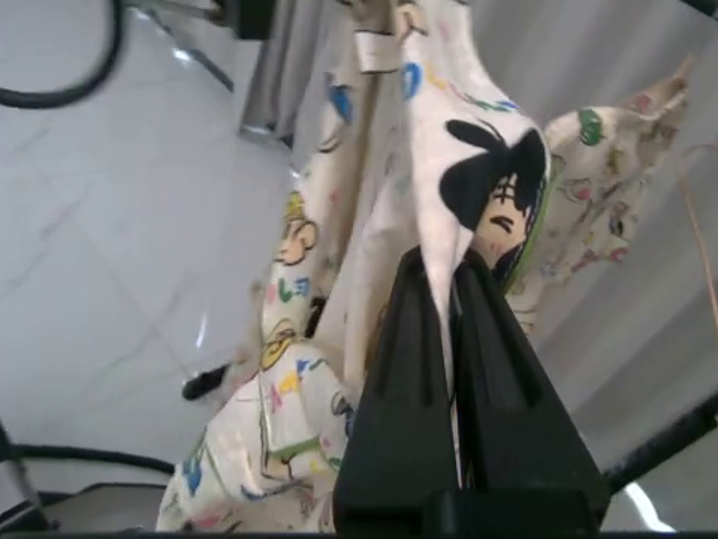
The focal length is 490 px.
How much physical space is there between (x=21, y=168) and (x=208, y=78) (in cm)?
99.4

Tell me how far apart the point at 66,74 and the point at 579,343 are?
2.084m

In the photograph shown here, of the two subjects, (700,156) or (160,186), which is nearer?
(700,156)

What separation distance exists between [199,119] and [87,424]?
1331 millimetres

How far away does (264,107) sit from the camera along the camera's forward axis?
79.61 inches

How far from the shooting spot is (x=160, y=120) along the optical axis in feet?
6.290

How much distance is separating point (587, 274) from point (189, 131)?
153.6cm

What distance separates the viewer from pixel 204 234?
5.153 ft

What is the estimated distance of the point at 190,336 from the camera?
51.05 inches

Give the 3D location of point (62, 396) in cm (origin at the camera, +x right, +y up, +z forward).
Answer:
(-64.1, -27.4, 108.7)

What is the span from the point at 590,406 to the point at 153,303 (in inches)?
50.22

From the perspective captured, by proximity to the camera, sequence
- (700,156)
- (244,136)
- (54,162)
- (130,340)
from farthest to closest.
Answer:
(244,136)
(54,162)
(130,340)
(700,156)

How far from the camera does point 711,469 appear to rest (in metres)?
1.189

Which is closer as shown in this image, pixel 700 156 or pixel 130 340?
pixel 700 156

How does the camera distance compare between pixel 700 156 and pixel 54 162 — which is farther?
pixel 54 162

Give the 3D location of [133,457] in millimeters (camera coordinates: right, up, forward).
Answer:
(-464, -389, 1030)

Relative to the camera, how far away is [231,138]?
198.4cm

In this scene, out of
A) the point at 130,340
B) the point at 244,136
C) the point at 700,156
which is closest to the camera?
the point at 700,156

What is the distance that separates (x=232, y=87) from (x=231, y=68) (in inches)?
3.35

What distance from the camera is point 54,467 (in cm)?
98.0

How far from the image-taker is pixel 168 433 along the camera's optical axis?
1.099 meters

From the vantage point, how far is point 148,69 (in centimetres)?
213.7

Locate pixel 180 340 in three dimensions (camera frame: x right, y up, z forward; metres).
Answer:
(-0.457, -0.182, 1.276)
